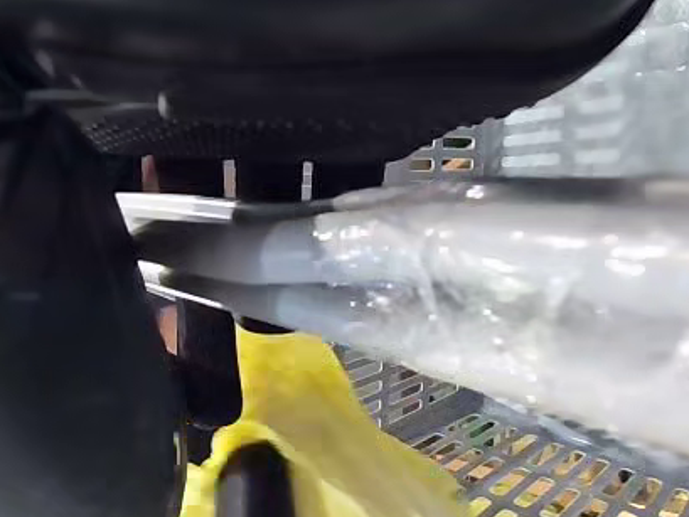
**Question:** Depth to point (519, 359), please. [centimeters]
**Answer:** About 5.7 cm.

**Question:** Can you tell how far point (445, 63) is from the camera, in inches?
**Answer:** About 2.2 in from the camera.

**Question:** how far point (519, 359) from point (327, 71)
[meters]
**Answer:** My estimate is 0.037 m.

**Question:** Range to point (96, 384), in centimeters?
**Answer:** That's 5.9 cm.

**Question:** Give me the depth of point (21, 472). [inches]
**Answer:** 2.2 in, roughly.

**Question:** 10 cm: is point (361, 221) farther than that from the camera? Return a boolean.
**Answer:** False

